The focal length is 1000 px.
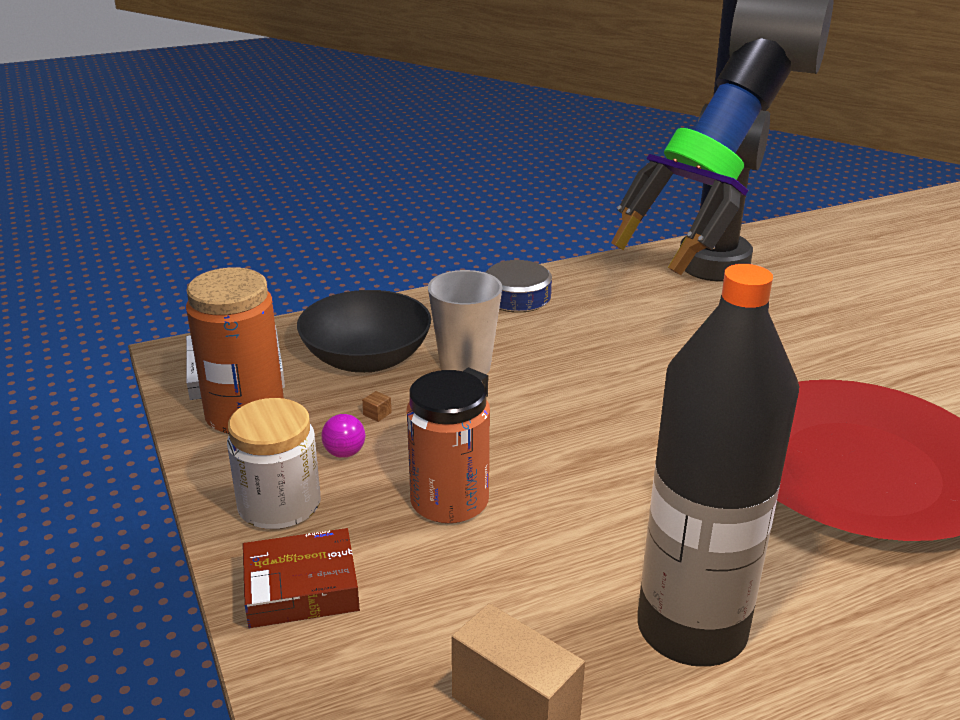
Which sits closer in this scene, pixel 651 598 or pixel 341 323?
pixel 651 598

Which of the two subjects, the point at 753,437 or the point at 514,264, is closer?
the point at 753,437

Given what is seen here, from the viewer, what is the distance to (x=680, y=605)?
73.5 cm

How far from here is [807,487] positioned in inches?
36.97

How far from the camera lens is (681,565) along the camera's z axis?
717 mm

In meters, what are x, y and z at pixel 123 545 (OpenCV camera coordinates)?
(-0.670, 0.349, 1.879)

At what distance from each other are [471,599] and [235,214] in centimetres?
259.6

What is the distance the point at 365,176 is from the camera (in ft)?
11.46

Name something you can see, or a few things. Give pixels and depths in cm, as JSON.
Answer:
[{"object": "bowl", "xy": [364, 329], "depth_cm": 118.0}, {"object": "can", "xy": [522, 285], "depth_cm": 122.2}]

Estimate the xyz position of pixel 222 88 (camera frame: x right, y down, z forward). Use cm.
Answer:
(-113.0, -119.1, 438.3)

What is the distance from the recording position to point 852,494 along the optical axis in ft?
3.05

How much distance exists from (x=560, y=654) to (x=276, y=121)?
3.62 metres

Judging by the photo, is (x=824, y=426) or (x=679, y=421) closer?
(x=679, y=421)

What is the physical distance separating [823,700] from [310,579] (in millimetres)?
401

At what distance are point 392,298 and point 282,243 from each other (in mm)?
1926

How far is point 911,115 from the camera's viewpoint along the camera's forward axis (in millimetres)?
3630

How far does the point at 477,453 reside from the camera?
865 millimetres

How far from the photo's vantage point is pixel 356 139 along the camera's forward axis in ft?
12.54
